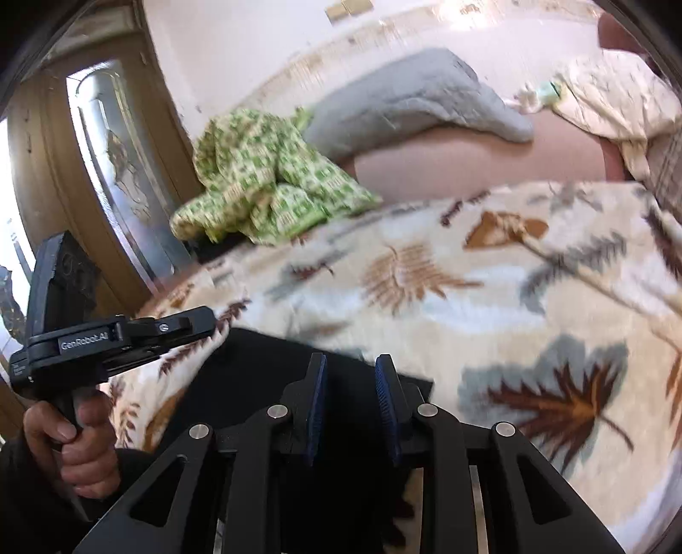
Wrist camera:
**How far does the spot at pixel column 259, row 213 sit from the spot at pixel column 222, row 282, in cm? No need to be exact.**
about 25 cm

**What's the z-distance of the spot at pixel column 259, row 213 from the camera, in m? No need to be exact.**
about 0.65 m

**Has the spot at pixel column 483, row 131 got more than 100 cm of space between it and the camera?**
no

